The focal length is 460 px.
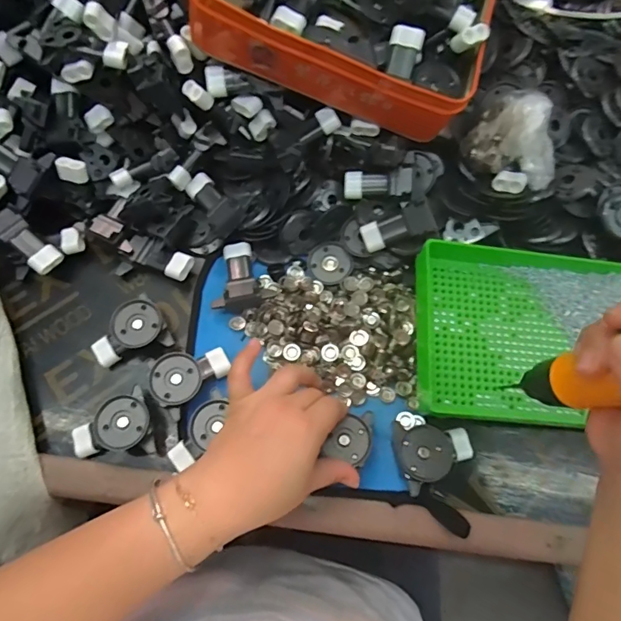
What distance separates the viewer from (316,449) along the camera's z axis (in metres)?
0.313

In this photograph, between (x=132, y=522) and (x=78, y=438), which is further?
(x=78, y=438)

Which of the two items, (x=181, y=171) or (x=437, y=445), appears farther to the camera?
(x=181, y=171)

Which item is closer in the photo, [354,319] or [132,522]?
[132,522]

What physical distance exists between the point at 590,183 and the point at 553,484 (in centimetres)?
26.9

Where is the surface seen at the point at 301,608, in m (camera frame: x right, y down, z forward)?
(-0.007, 0.230, 0.354)

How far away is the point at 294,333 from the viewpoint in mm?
418

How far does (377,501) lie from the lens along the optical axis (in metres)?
0.374

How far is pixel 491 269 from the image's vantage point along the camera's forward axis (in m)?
0.422

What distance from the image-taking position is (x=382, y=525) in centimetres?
36.8

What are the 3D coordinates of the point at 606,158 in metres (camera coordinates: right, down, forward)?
(0.278, -0.143, 0.432)

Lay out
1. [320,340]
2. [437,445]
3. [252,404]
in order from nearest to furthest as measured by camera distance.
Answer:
[252,404] < [437,445] < [320,340]

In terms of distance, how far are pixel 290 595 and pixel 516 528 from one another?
7.46 inches

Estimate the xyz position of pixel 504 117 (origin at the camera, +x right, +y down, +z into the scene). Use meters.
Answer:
(0.161, -0.159, 0.380)

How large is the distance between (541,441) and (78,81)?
511 millimetres

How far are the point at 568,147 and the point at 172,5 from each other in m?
0.386

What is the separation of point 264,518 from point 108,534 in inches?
3.74

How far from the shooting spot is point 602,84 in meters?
0.439

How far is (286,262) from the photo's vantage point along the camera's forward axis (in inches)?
17.87

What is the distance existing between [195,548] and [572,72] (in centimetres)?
51.2

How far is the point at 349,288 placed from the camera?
0.429 meters

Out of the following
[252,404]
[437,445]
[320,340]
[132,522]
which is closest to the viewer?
[132,522]

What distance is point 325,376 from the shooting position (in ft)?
1.334
